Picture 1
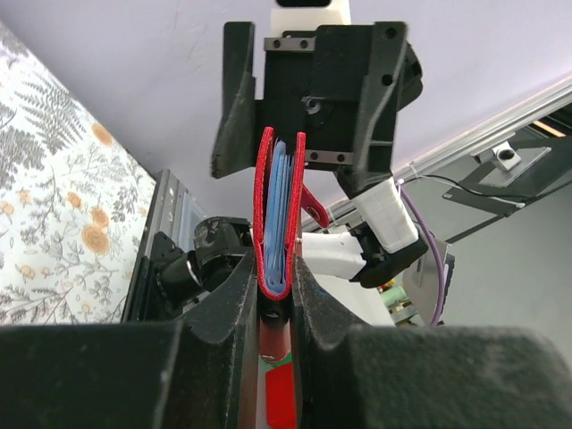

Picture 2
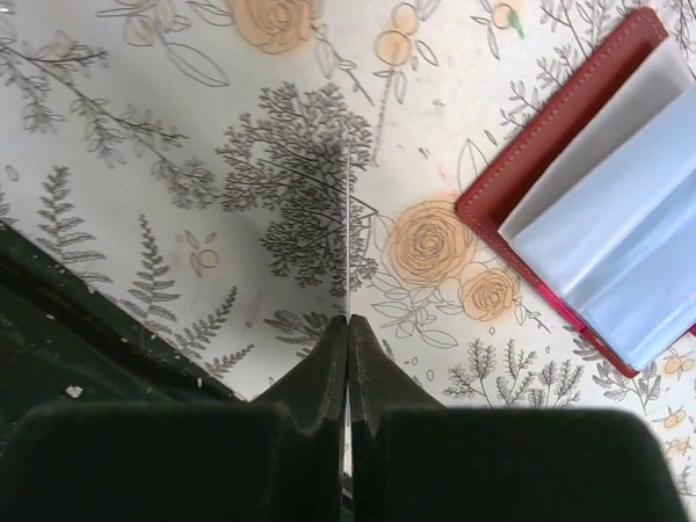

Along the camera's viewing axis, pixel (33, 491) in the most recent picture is 0.030 m out.
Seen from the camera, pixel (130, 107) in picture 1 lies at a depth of 0.611 m.
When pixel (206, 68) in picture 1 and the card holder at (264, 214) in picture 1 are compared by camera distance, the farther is pixel (206, 68) in picture 1.
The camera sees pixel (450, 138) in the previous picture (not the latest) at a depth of 0.769 m.
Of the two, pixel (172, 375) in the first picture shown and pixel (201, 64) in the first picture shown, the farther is pixel (201, 64) in the first picture shown.
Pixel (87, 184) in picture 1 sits 0.465 m from the camera.
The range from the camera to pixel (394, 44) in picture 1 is 0.218 m.
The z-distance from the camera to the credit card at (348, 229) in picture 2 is 0.182 m.
